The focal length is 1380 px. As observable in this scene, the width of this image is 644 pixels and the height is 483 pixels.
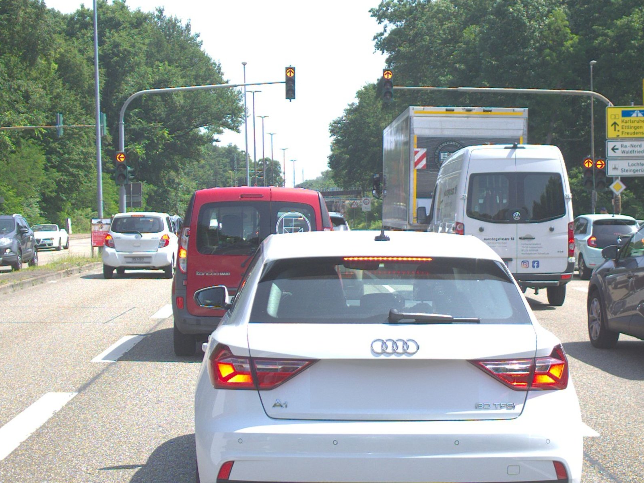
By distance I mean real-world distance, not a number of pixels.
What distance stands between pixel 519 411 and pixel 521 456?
0.64 feet

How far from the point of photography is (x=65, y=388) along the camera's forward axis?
11.8m

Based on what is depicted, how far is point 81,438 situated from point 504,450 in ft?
13.7

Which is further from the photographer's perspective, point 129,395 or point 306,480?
point 129,395

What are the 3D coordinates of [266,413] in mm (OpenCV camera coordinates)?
(-230, 711, 5741)

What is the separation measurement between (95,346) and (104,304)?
7.03 metres

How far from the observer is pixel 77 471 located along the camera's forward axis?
316 inches

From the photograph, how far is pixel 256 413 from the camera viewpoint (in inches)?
227

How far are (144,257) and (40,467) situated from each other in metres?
23.3

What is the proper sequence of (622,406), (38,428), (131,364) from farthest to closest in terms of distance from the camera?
1. (131,364)
2. (622,406)
3. (38,428)

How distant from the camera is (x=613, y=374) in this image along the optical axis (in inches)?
523

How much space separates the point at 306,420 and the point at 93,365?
319 inches

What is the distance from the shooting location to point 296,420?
18.7 feet

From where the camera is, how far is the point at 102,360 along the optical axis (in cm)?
1389

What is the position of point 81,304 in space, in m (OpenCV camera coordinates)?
(-3.88, 1.01, 22.26)

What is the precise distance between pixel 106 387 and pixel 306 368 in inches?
259

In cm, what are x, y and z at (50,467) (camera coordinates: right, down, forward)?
(-162, 134, 822)

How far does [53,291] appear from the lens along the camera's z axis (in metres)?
25.4

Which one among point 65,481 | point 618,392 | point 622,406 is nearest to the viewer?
point 65,481

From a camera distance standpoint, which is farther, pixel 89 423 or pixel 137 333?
pixel 137 333

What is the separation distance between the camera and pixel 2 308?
21330mm

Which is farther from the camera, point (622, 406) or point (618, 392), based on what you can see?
point (618, 392)

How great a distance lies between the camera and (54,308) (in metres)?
21.3
